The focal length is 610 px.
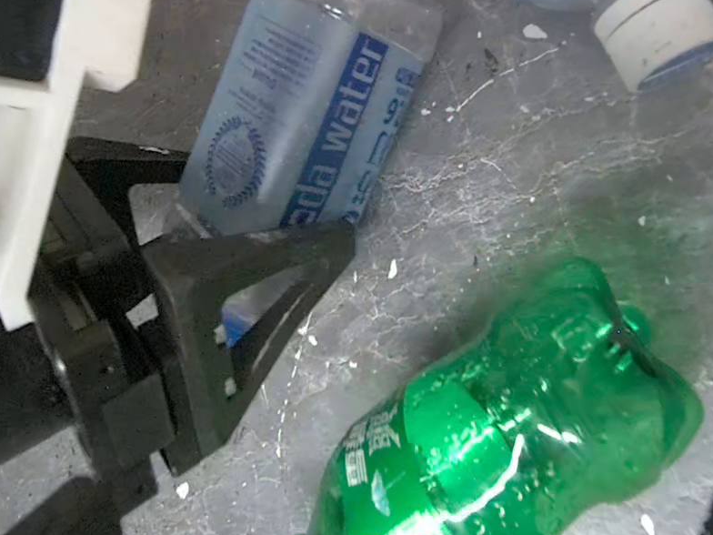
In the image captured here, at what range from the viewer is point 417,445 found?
0.592 ft

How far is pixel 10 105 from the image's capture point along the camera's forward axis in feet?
0.473

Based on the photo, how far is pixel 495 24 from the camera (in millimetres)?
220

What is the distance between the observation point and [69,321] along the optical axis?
0.569ft

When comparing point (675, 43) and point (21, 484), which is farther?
point (21, 484)

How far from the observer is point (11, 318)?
174 mm

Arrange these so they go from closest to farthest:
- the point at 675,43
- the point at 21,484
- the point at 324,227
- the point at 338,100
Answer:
the point at 675,43, the point at 338,100, the point at 324,227, the point at 21,484

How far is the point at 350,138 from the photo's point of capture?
21.2 cm

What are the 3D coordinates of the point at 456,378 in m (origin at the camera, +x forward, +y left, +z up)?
(0.182, -0.029, -0.028)

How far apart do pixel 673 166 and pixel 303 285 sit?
0.437 feet

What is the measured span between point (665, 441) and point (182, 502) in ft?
0.723

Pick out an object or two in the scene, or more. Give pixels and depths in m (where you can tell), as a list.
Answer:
- green bottle (500,456): 0.172 m
- soda-water bottle (303,115)

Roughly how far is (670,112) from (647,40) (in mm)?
47

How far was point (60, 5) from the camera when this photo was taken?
140 millimetres

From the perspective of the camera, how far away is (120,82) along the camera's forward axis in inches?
6.19

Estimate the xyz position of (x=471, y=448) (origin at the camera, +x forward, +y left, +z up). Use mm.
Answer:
(174, -32, -44)

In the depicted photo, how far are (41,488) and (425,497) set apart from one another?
0.852ft

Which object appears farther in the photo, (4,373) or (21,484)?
(21,484)
